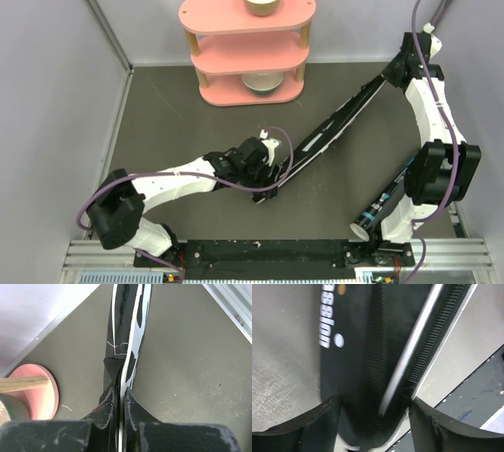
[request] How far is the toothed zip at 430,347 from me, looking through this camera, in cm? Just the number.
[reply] 10.9
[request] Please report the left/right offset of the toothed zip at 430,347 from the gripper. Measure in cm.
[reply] right by 3.8
